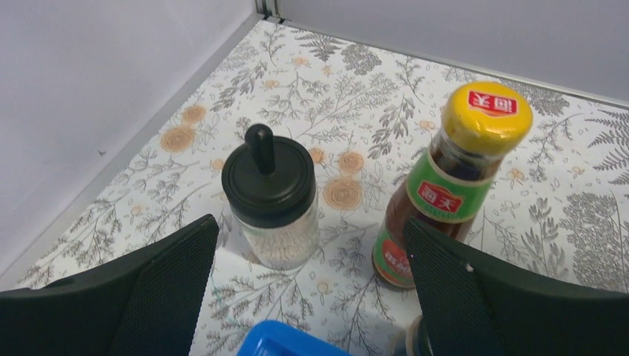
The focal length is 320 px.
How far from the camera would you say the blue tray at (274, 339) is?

Depth: 18 cm.

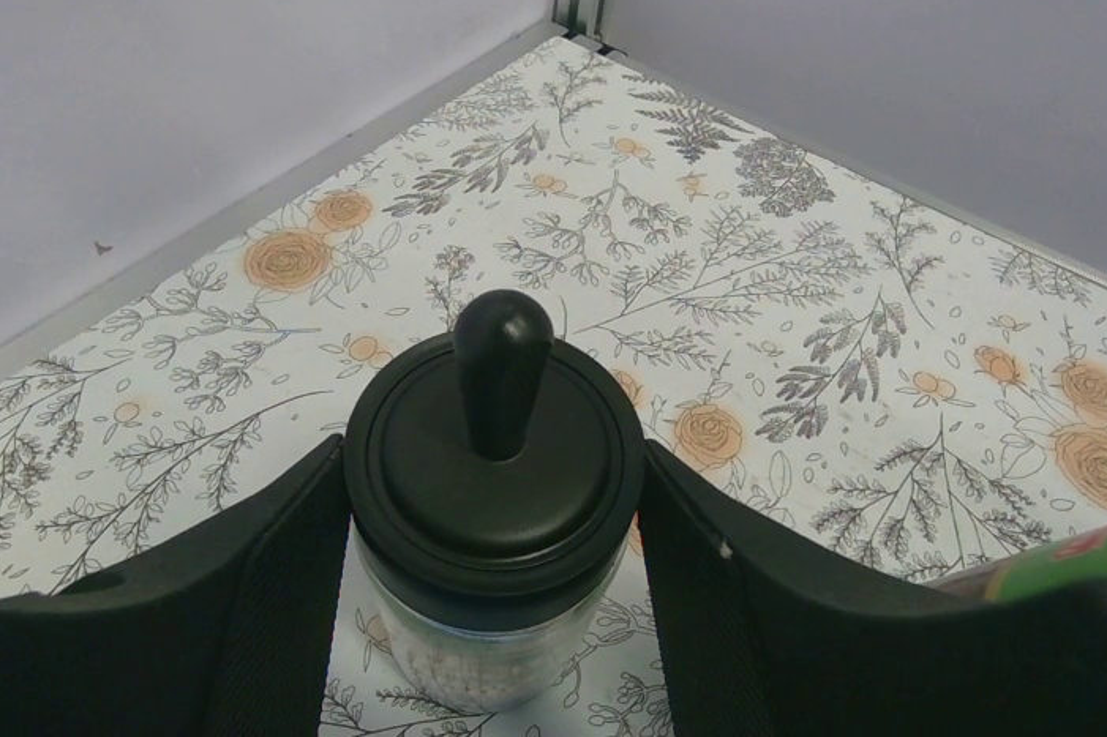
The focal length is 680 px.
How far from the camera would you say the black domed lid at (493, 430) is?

Depth: 12 cm.

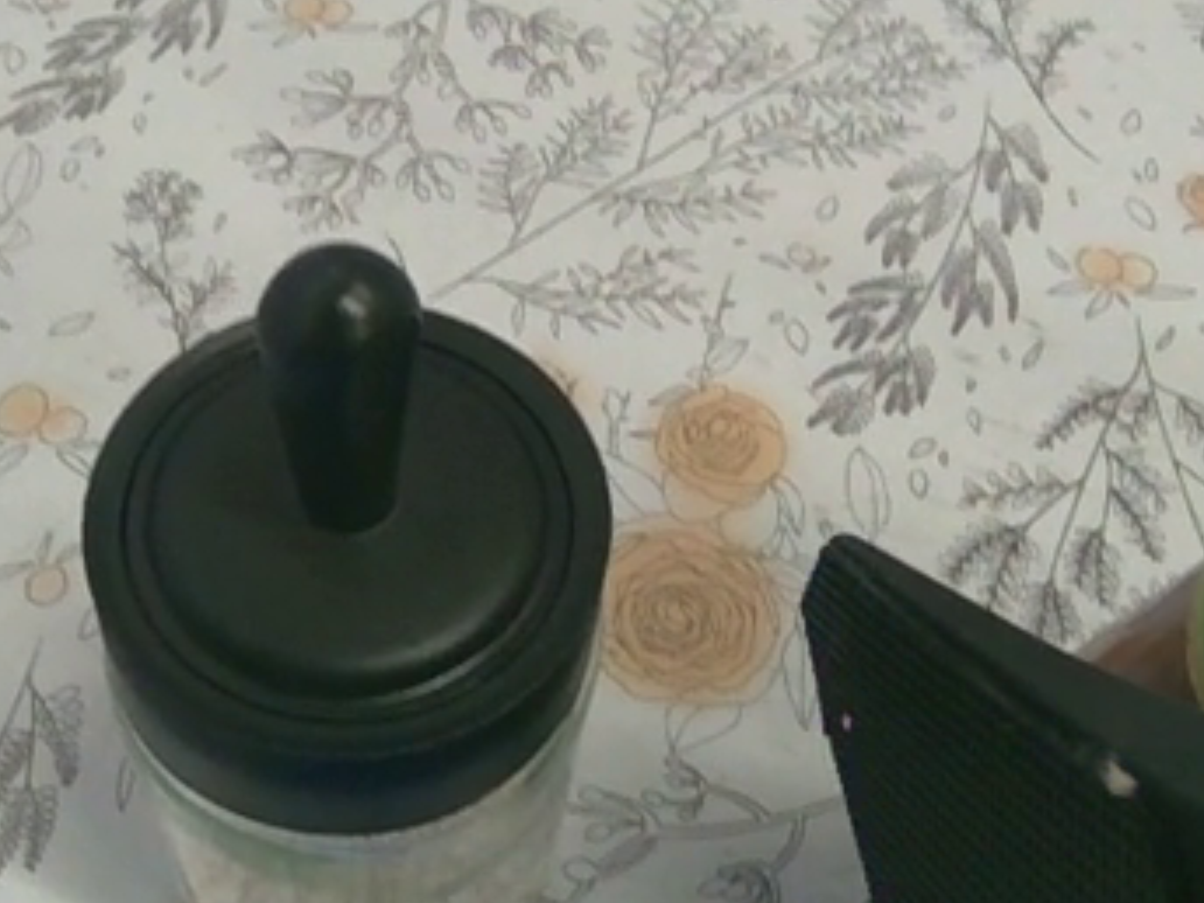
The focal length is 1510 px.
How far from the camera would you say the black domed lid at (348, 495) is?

Depth: 16 cm.

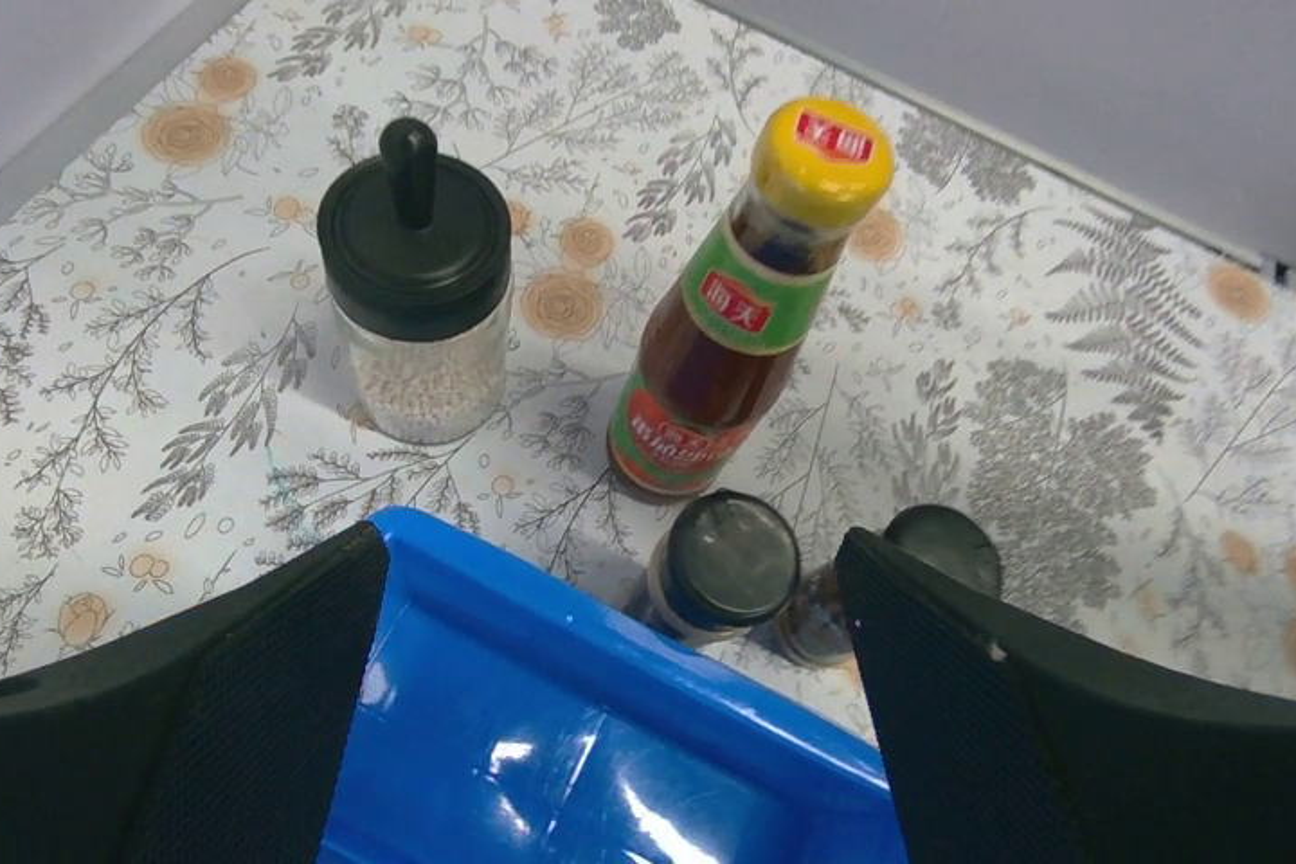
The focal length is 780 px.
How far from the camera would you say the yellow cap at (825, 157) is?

Depth: 18 cm.

